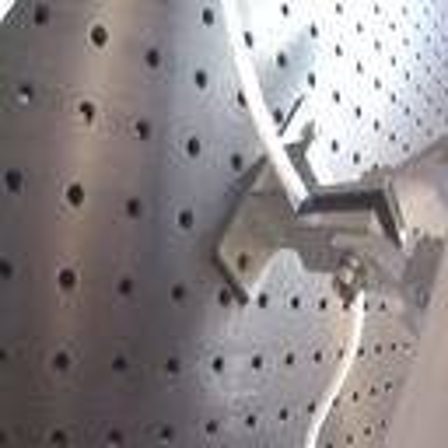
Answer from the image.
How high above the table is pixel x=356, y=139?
around 0.0 cm
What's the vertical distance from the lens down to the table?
around 14.2 cm
